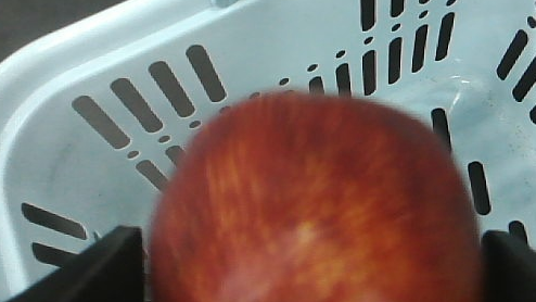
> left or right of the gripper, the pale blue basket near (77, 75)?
left
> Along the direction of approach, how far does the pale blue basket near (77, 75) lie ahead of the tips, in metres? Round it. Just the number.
0.09
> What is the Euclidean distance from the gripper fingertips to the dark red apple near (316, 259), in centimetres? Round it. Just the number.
3
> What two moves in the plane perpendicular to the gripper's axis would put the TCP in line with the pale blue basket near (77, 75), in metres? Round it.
0.09 left, 0.02 up
